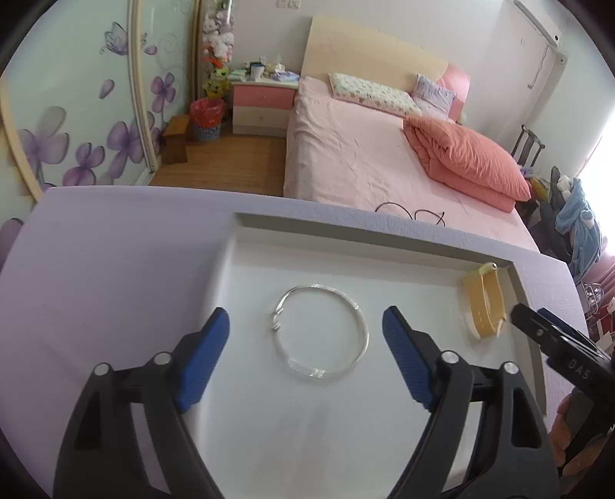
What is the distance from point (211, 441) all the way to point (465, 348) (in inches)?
8.82

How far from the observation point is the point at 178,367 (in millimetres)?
66

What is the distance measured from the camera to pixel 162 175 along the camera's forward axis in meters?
1.242

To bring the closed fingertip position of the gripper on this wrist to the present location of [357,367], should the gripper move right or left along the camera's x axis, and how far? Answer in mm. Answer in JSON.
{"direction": "right", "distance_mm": 37}

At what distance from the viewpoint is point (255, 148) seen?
1532mm

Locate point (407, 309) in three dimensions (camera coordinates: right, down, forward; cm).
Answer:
(8.7, 5.1, 18.7)

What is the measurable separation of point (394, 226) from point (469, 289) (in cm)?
10.7

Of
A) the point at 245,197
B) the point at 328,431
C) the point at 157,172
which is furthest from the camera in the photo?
the point at 157,172

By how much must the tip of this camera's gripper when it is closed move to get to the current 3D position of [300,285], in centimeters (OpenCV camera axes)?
(-0.5, -0.8, 4.9)

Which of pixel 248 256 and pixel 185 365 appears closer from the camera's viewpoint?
pixel 185 365

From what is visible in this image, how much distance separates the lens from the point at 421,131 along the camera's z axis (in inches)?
41.01

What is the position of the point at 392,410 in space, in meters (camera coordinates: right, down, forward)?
(0.063, 0.118, 0.136)

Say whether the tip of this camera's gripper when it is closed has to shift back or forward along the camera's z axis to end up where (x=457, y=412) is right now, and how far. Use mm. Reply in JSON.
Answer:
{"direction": "back", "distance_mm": 86}

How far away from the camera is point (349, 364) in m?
0.152

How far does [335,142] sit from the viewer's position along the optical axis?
0.938 metres

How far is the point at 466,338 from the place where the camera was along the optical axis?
0.180 meters

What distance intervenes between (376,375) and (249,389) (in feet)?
0.297

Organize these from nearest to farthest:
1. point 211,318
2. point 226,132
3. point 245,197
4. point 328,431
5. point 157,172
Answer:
point 211,318
point 328,431
point 245,197
point 157,172
point 226,132

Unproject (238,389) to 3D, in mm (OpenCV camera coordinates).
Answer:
(-44, 91, 130)

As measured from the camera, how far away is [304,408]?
0.427 feet

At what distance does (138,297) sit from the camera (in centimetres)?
15.0

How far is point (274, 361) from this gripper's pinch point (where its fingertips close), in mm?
48

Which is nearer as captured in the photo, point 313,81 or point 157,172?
point 157,172

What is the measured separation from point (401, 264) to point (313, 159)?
0.716m

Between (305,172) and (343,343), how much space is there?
28.30 inches

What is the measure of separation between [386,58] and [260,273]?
6.573 feet
